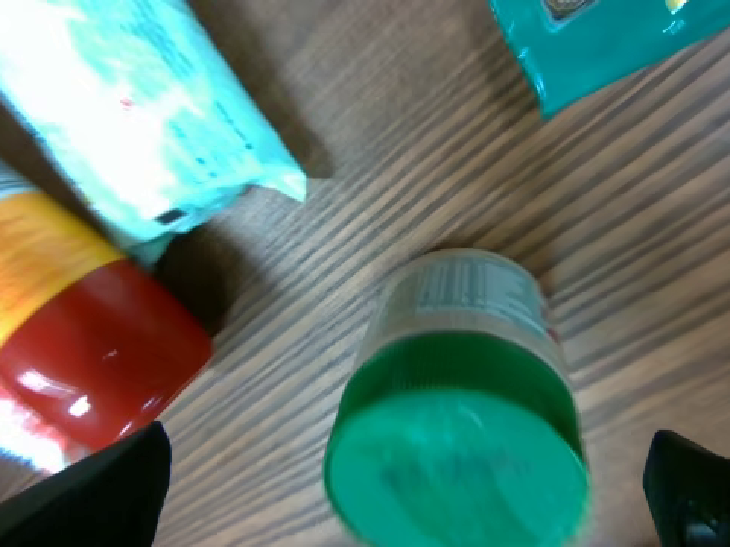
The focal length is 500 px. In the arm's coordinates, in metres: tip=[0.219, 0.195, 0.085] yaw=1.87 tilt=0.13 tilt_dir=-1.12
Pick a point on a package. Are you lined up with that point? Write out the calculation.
Package: pixel (105, 69)
Spot straight below the gripper: (419, 385)
Gap right in the image ≈ -0.097 m
Gap up in the image ≈ 0.065 m
Image right, in the arm's axes = (cos(yaw), sin(yaw)) = (cos(1.87), sin(1.87)) = (-0.295, 0.956)
Image up, in the arm's axes = (-sin(yaw), cos(yaw)) = (-0.956, -0.295)
Move = gap right * image right + gap up * image up = -0.097 * (-0.295, 0.956) + 0.065 * (-0.956, -0.295) = (-0.034, -0.112) m
Target = tip + move = (0.219, 0.195) + (-0.034, -0.112) = (0.185, 0.083) m
Distance to move = sqrt((-0.034)^2 + (-0.112)^2) = 0.117 m
Lined up (within 0.02 m)? 0.117 >= 0.02, so no
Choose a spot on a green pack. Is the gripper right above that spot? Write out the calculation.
Green pack: pixel (583, 43)
Spot straight below the gripper: (419, 385)
Gap right in the image ≈ 0.037 m
Gap up in the image ≈ 0.071 m
Image right, in the arm's axes = (cos(yaw), sin(yaw)) = (cos(1.87), sin(1.87)) = (-0.295, 0.956)
Image up, in the arm's axes = (-sin(yaw), cos(yaw)) = (-0.956, -0.295)
Move = gap right * image right + gap up * image up = 0.037 * (-0.295, 0.956) + 0.071 * (-0.956, -0.295) = (-0.079, 0.014) m
Target = tip + move = (0.219, 0.195) + (-0.079, 0.014) = (0.140, 0.209) m
Distance to move = sqrt((-0.079)^2 + 0.014^2) = 0.080 m
Lined up (within 0.02 m)? 0.080 >= 0.02, so no
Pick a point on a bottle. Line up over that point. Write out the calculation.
Bottle: pixel (85, 339)
Spot straight below the gripper: (419, 385)
Gap right in the image ≈ -0.113 m
Gap up in the image ≈ -0.016 m (as if seen from straight overhead; perspective puts the point's pixel above the landing spot)
Image right, in the arm's axes = (cos(yaw), sin(yaw)) = (cos(1.87), sin(1.87)) = (-0.295, 0.956)
Image up, in the arm's axes = (-sin(yaw), cos(yaw)) = (-0.956, -0.295)
Move = gap right * image right + gap up * image up = -0.113 * (-0.295, 0.956) + (-0.016) * (-0.956, -0.295) = (0.049, -0.103) m
Target = tip + move = (0.219, 0.195) + (0.049, -0.103) = (0.268, 0.092) m
Distance to move = sqrt(0.049^2 + (-0.103)^2) = 0.114 m
Lined up to begin with (within 0.02 m)? 0.114 >= 0.02, so no
